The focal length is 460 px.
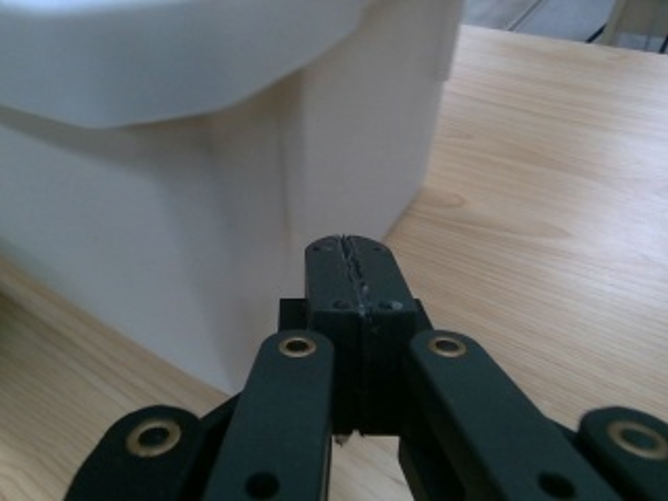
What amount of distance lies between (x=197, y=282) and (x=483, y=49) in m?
0.35

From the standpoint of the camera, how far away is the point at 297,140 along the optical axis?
117mm

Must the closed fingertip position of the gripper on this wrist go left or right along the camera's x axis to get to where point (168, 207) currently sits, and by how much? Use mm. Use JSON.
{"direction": "left", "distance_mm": 39}

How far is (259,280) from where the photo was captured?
12.8 cm

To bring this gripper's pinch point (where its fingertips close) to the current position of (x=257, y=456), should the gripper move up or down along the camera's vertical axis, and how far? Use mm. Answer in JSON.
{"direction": "down", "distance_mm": 17}

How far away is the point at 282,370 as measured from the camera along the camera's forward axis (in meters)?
0.07

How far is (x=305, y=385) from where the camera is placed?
0.206ft

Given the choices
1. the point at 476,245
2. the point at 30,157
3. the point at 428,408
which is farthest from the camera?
the point at 476,245

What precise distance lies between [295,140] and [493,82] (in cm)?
26.9

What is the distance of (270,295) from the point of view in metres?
0.12

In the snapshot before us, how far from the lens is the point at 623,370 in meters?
0.17

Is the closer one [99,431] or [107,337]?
[99,431]

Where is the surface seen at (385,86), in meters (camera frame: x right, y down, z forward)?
(0.017, -0.055, 0.152)

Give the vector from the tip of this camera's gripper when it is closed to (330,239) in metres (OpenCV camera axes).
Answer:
(-0.003, -0.009, 0.001)

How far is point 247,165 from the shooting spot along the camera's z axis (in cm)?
10.4

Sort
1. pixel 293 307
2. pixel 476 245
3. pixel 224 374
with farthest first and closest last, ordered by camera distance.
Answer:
pixel 476 245
pixel 224 374
pixel 293 307

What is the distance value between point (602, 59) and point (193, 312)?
377 millimetres

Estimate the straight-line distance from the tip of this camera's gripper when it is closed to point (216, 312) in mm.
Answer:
39

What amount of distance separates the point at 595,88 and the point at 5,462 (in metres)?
0.39

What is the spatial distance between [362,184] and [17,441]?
150mm

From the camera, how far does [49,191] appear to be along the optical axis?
12.5 cm

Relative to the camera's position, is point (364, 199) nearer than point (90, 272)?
No

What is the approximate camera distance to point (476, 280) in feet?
0.65

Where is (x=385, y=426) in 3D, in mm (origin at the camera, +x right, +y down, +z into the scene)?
(9, 31, 81)

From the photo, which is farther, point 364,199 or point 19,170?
point 364,199

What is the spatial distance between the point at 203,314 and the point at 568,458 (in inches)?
3.80

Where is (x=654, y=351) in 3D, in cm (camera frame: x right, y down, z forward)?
(11.8, 3.8, 17.4)
